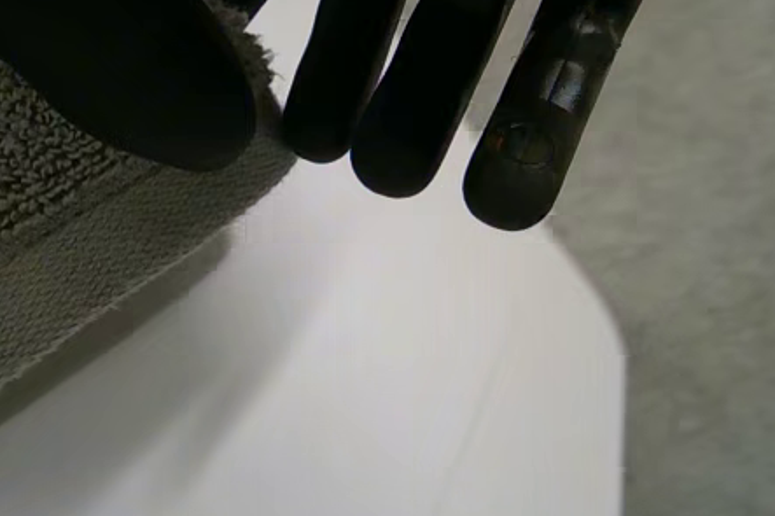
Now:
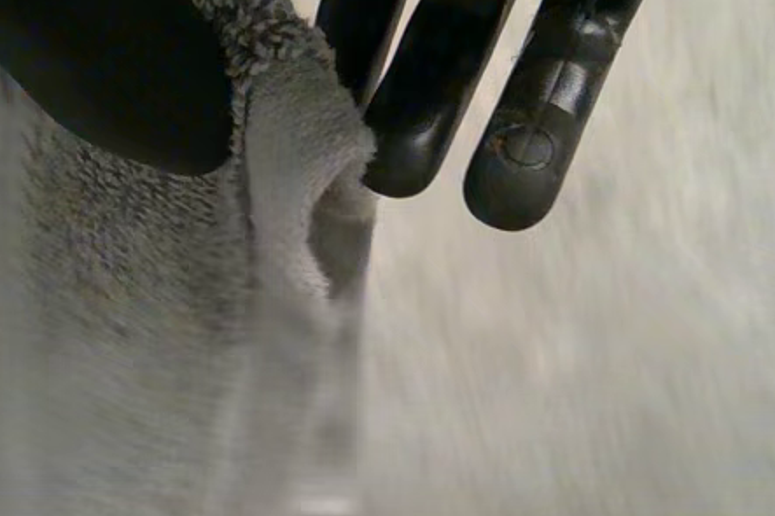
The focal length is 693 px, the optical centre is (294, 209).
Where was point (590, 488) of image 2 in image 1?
out of view
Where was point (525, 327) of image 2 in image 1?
out of view
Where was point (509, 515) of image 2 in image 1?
out of view
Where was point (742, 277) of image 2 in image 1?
out of view
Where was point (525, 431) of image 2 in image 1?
out of view
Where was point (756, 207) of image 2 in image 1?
out of view
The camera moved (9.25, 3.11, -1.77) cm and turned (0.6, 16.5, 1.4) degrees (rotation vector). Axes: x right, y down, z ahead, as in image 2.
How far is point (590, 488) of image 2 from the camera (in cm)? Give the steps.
In image 1: out of view, so can't triangulate
Depth ≈ 70.7 cm
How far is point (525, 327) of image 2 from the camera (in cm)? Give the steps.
In image 1: out of view, so can't triangulate
Depth ≈ 65.6 cm
